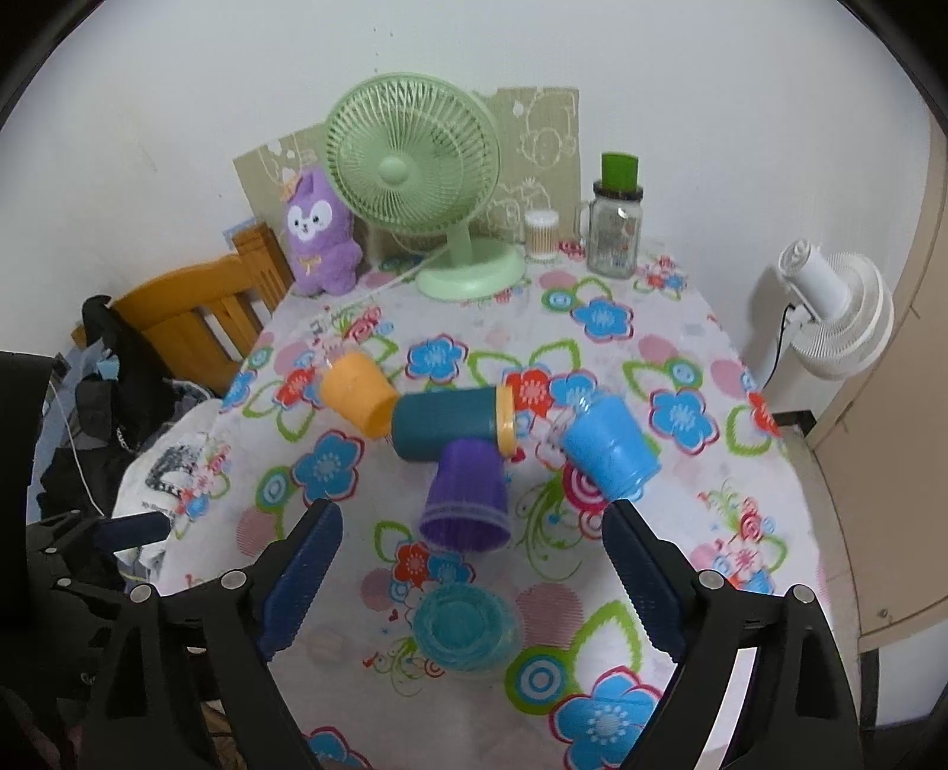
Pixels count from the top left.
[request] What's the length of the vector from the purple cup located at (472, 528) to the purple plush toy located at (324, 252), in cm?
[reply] 48 cm
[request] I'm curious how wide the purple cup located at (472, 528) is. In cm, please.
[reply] 6 cm
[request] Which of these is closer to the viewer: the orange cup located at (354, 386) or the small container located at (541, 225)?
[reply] the orange cup
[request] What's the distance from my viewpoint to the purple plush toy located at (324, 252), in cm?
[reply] 52 cm
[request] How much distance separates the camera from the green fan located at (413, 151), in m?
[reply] 0.30 m
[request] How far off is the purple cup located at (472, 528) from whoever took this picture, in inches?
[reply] 10 in
